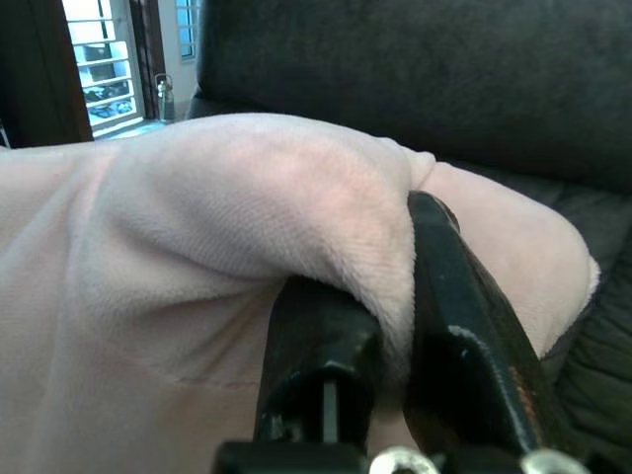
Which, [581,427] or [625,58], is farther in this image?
[581,427]

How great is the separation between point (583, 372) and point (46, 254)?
2.128ft

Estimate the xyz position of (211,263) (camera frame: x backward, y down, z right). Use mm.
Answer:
(-64, 5, -17)

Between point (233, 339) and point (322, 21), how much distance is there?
0.530 m

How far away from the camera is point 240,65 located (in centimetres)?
58.4

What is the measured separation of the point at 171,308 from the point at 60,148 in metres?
0.064

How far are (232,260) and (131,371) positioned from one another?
39 millimetres

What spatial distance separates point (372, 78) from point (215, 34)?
0.832ft

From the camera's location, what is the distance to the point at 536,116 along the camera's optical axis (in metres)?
0.472

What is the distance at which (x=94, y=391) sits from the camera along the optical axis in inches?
3.32

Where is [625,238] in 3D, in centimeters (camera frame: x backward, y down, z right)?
(-50.2, 1.2, 39.6)

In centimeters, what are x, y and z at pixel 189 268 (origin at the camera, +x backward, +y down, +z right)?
(-6.7, 0.7, -2.1)

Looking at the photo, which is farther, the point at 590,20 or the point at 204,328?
the point at 590,20

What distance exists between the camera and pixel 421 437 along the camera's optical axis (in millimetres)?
63

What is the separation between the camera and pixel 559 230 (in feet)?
0.308

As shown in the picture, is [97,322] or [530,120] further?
[530,120]

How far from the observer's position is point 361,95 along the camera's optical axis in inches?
20.82

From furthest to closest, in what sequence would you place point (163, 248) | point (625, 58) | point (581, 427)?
point (581, 427) → point (625, 58) → point (163, 248)

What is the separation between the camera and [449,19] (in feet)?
1.576

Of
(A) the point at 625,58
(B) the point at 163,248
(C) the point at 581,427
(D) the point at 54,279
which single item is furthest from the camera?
(C) the point at 581,427

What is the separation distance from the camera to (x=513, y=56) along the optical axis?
46.3cm

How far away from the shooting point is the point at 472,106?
489 mm
